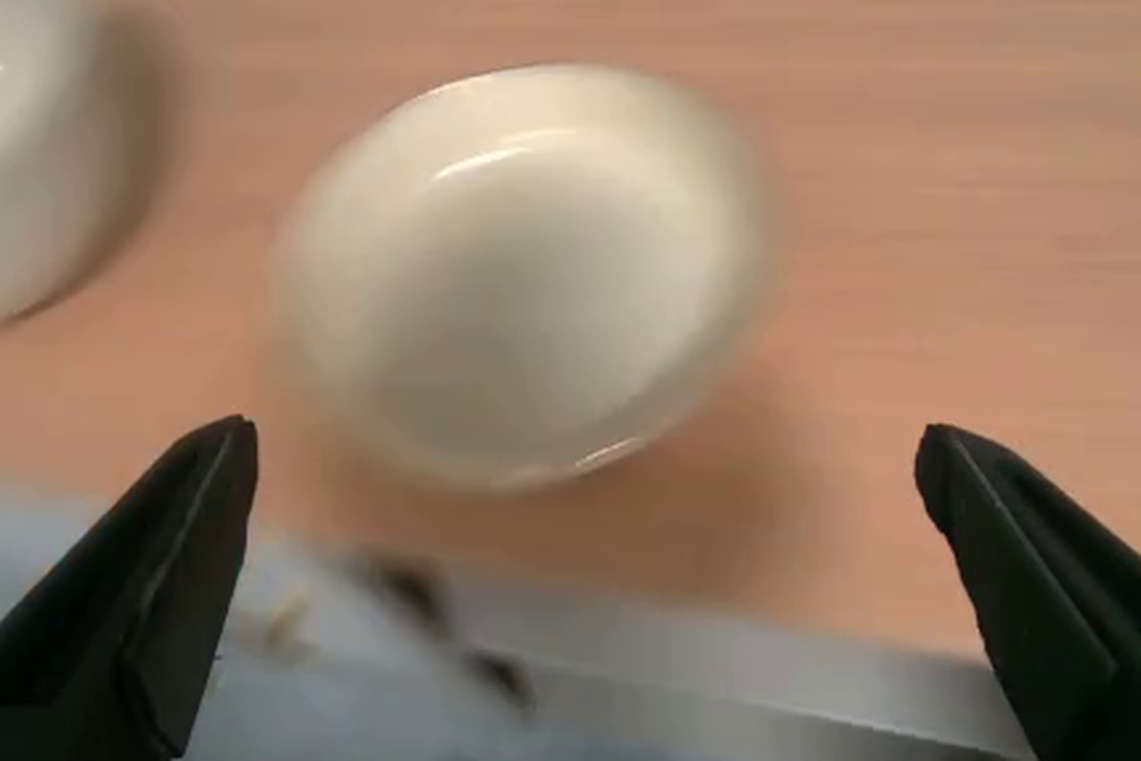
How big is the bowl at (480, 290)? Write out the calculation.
Physical span ≈ 14.5 cm
Edge pixels: (296, 355), (762, 192)
Span in the image = √((762 - 296)² + (355 - 192)²) = 494 px
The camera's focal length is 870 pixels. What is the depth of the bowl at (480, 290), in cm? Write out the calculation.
Depth = focal length × physical span / span in the image = 870 × 14.5 / 494 = 25.5 cm
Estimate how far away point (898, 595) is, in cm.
22.0
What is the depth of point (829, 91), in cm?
28.0
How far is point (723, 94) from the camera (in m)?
0.290
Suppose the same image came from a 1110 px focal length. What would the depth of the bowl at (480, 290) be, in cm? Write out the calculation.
Depth = focal length × physical span / span in the image = 1110 × 14.5 / 494 = 32.6 cm
